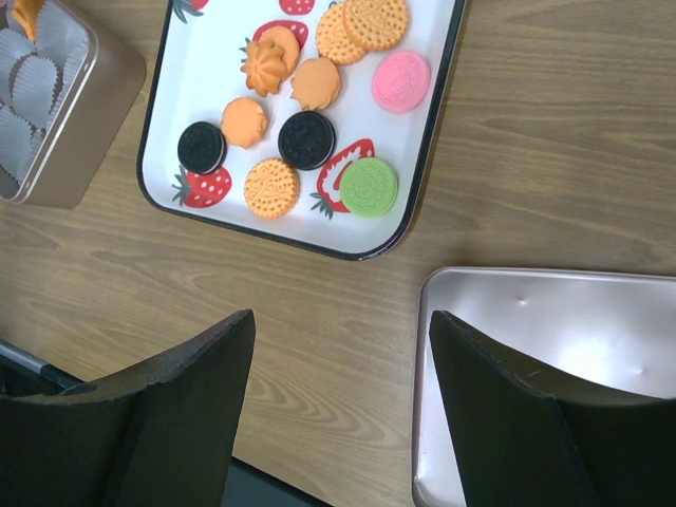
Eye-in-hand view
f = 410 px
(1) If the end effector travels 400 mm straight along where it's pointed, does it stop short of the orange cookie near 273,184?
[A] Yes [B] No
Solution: [B] No
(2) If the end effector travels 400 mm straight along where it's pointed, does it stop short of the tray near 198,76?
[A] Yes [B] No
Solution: [B] No
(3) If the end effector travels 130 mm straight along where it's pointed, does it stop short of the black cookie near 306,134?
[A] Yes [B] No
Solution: [A] Yes
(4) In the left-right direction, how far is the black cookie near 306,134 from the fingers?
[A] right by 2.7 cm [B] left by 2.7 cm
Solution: [B] left by 2.7 cm
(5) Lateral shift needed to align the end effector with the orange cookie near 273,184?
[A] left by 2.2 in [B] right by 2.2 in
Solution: [A] left by 2.2 in
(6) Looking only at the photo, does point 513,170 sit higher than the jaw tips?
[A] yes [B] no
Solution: [A] yes
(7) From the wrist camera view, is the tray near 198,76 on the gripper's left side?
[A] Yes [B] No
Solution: [A] Yes
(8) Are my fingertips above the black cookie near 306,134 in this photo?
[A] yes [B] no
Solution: [B] no
